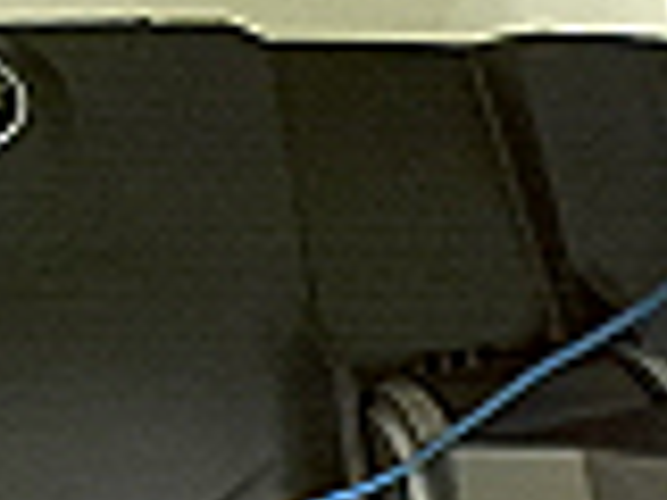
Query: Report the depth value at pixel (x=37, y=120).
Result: ~43.4 cm
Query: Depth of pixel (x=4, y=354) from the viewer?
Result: ~40.6 cm
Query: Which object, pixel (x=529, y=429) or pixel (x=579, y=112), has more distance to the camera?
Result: pixel (x=579, y=112)
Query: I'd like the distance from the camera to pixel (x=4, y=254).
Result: ~41.6 cm
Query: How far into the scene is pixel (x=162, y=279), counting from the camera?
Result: ~43.3 cm
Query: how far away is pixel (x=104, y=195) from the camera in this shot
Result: ~43.6 cm
